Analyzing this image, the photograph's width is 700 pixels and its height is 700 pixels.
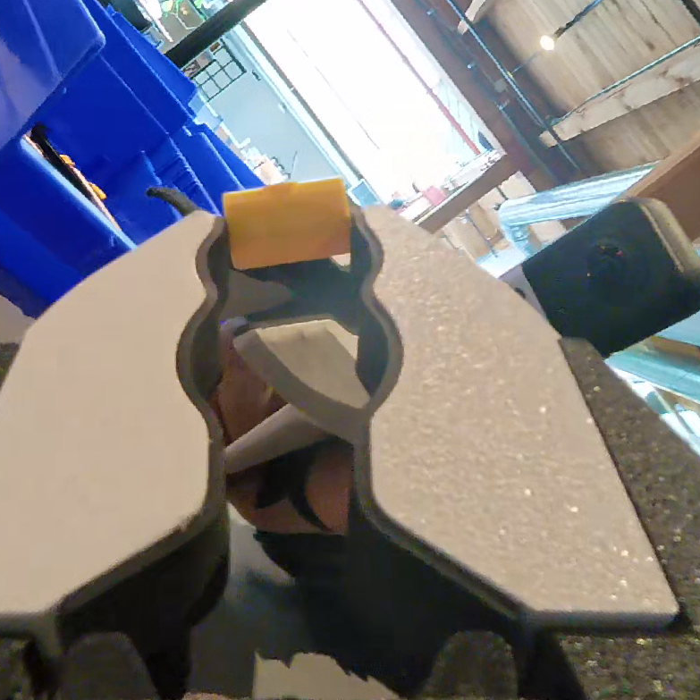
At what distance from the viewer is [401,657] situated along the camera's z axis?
358mm

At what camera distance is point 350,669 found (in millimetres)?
334

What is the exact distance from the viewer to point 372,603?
80 millimetres

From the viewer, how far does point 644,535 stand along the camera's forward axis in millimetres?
74

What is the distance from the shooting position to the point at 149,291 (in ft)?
0.331
